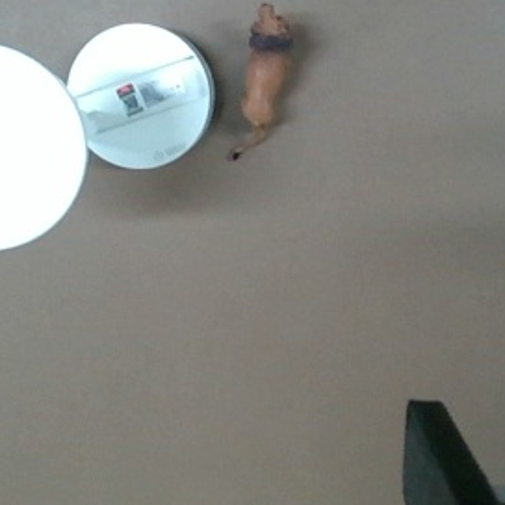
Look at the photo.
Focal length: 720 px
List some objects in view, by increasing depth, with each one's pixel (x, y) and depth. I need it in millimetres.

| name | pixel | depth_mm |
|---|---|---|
| brown lion figurine | [271, 39] | 528 |
| white round lamp | [143, 95] | 590 |

